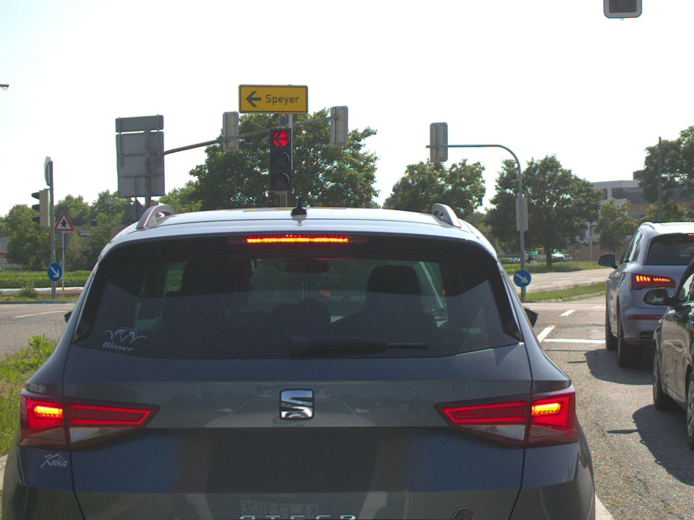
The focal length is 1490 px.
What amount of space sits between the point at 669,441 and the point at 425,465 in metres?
7.31

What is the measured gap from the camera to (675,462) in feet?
32.7

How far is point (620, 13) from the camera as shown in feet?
81.6

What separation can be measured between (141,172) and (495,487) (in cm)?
4954

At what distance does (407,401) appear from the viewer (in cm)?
396

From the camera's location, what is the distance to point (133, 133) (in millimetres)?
52891

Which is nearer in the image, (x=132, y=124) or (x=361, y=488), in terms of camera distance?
(x=361, y=488)

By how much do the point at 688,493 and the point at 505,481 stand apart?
5.09 metres

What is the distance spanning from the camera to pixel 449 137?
51184 millimetres

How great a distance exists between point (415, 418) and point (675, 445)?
6.65 meters

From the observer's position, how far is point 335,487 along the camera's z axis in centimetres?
396

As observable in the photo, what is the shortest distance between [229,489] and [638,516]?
14.6 ft

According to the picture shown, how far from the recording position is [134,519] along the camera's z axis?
3943 mm

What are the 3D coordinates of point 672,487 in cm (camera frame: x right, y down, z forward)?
(204, 142, 937)

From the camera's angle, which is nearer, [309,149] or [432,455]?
[432,455]

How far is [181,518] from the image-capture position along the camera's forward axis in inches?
156

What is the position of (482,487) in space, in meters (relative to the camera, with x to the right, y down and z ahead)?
(0.37, 0.61, 4.02)

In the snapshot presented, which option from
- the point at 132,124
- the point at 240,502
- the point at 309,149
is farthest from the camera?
the point at 309,149

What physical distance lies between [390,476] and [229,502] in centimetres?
44

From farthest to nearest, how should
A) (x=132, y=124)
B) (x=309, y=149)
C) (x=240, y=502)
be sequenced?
(x=309, y=149) > (x=132, y=124) > (x=240, y=502)

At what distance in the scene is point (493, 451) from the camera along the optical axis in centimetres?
405

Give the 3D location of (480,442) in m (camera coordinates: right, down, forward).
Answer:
(0.37, 0.50, 4.13)

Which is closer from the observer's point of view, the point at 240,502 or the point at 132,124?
the point at 240,502
